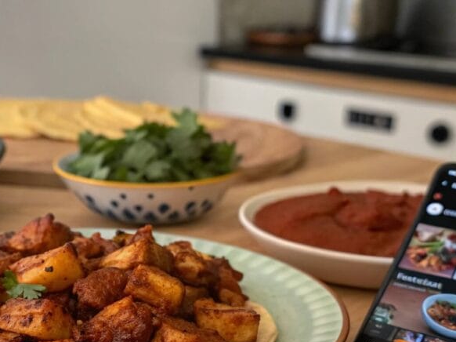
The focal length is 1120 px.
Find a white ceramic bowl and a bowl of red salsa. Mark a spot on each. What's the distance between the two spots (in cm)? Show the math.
White ceramic bowl: pixel (320, 256), depth ≈ 68.6 cm
Bowl of red salsa: pixel (334, 227), depth ≈ 72.7 cm
Gap in the image plane ≈ 2.3 cm
Depth gap = 72.7 - 68.6 = 4.1 cm
Straight-line distance = sqrt(gap in the image plane^2 + depth gap^2) = sqrt(2.3^2 + 4.1^2) = 4.7 cm
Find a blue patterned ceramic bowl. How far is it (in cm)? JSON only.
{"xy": [145, 196], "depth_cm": 79.7}
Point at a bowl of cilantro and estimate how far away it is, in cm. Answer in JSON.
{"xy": [152, 171], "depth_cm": 79.9}
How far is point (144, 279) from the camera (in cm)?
60.0
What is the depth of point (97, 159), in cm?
80.7
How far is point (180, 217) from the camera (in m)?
0.82
